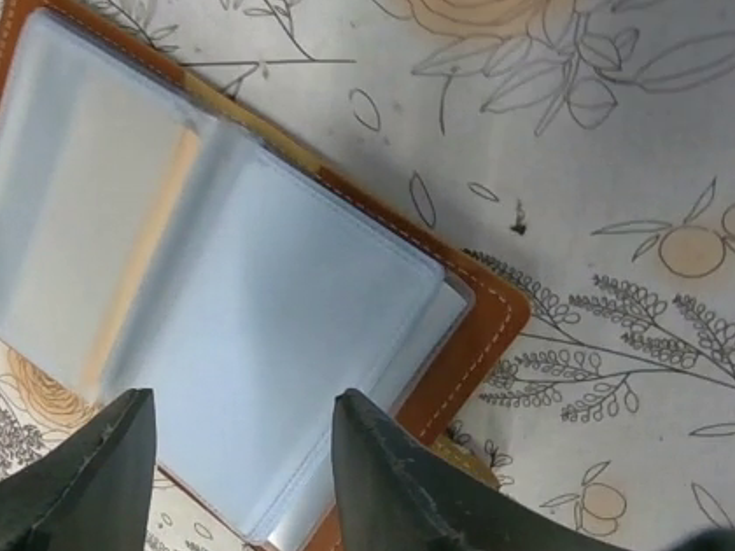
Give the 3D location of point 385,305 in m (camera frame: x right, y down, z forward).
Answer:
(0.003, 0.007, 0.175)

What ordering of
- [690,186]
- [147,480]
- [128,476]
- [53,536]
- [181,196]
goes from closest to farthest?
[53,536] < [128,476] < [147,480] < [690,186] < [181,196]

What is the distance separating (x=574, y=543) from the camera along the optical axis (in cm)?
7.7

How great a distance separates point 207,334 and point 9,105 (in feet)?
0.264

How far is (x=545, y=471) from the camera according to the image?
18.4 centimetres

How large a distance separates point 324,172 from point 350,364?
46 mm

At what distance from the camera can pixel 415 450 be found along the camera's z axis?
0.359 ft

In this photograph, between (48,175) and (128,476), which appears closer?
(128,476)

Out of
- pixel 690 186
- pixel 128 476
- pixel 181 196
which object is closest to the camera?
pixel 128 476

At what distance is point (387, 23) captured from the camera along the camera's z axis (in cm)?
17.3

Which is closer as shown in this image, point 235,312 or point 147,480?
point 147,480

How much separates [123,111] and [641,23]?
0.376 ft

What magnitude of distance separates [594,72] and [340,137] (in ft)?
0.182

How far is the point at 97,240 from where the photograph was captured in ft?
0.641

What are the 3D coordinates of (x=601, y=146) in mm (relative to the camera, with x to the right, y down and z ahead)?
(46, -26, 165)

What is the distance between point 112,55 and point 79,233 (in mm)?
48

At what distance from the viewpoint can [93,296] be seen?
0.662 ft

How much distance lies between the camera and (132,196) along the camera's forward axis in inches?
7.41

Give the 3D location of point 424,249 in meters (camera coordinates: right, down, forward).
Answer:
(0.012, -0.006, 0.178)

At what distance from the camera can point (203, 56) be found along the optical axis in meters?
0.188

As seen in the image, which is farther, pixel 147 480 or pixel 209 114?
pixel 209 114

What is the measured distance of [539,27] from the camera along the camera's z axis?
0.163 meters

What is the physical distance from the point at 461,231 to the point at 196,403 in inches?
3.23
